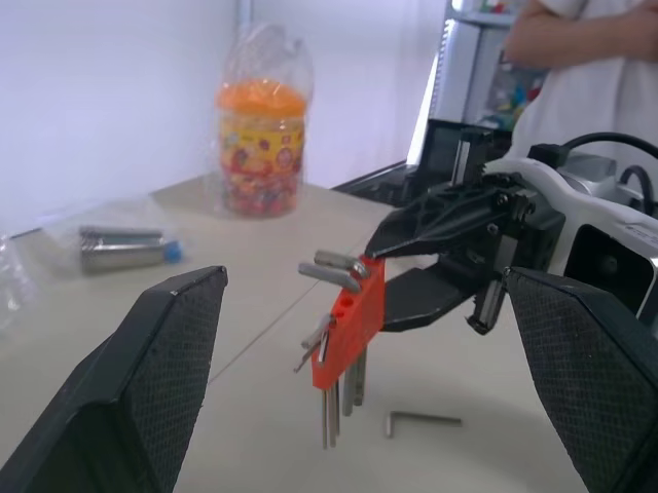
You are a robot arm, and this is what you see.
Where along the depth axis is the spot at (553, 229), counting from the camera? (Unit: centimeters)
The camera is 17.4 centimeters from the spot at (553, 229).
By what amount is the holder at (352, 320) deeper than the spot at (180, 452)? (Unit: centimeters)
6.0 centimeters farther.
Is it the spot at (620, 125) or the spot at (581, 437) that's farther from the camera?
The spot at (620, 125), it's more distant.
Work out how far the spot at (568, 416) is from the camera's viewpoint. (Unit: centimeters)
The spot at (568, 416) sits about 7.6 centimeters away.
I'd like the distance from the camera to the spot at (483, 245). (Unit: centimeters)
That's 18.3 centimeters.
Roughly how far is the spot at (553, 229) from the spot at (483, 245) in the actual scene? (Unit: centimeters)
2.9 centimeters
The spot at (422, 221) is less than 34 centimeters from camera, true? Answer yes or no.
yes
Give the 3D distance separating the spot at (422, 221) and the holder at (352, 320). (Unit: centimeters)
The distance is about 5.0 centimeters.
